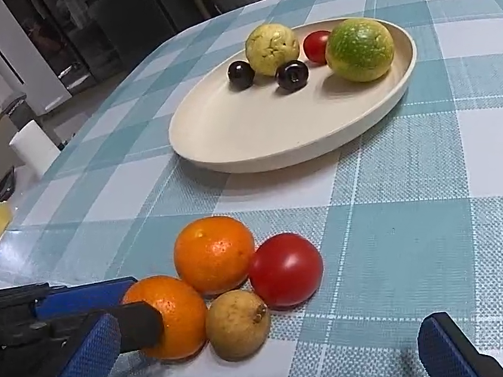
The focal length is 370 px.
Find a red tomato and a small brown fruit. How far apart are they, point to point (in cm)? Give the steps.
Red tomato: at (286, 267), depth ≈ 14.7 cm
Small brown fruit: at (239, 318), depth ≈ 14.1 cm
Difference across the image ≈ 2.7 cm
Depth difference = 14.7 - 14.1 = 0.6 cm
Total distance = √(difference across the image² + depth difference²) = √(2.7² + 0.6²) = 2.8 cm
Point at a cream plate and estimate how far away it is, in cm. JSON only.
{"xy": [259, 127], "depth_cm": 26.9}
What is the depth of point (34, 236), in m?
0.34
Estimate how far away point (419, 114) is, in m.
0.21
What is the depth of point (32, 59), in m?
2.45
